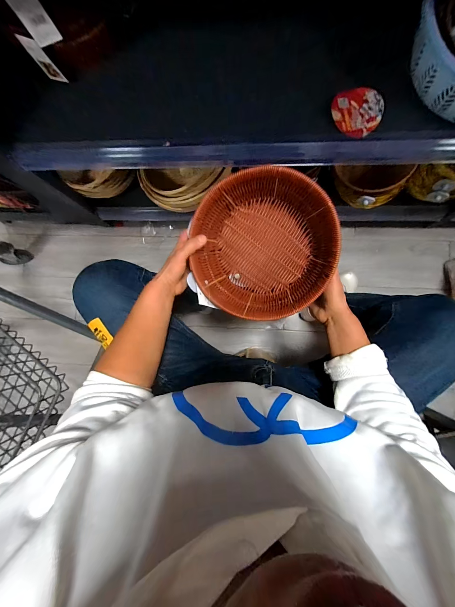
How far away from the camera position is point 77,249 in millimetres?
914

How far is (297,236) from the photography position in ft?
1.390

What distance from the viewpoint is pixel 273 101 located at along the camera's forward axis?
2.035ft

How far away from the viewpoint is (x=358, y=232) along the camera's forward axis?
2.759ft

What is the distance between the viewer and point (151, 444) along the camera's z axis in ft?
0.692

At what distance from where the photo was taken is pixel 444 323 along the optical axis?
15.21 inches

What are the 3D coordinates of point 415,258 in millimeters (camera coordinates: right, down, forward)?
(682, -165, 834)

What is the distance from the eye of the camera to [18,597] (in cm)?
11.3

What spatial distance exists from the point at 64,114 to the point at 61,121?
0.018m

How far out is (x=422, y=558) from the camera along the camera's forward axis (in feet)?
0.512

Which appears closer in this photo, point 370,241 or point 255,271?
point 255,271

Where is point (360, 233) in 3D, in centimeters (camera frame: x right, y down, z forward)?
(48.5, -25.5, 83.9)

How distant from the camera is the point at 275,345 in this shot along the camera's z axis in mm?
875

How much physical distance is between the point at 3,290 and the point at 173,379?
1.535 feet

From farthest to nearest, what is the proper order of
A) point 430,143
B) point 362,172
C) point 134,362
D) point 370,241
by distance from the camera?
point 370,241
point 362,172
point 430,143
point 134,362

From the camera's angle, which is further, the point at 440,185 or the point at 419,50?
the point at 440,185

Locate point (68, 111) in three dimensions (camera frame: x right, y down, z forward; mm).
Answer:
(-390, -470, 563)

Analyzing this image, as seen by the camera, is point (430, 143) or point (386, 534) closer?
point (386, 534)

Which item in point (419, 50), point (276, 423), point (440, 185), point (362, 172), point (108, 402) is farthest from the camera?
point (362, 172)

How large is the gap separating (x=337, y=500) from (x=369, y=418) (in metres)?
0.196

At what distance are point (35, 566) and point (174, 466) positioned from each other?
9.2cm

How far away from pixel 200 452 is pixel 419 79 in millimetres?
681

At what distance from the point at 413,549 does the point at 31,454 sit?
313 millimetres
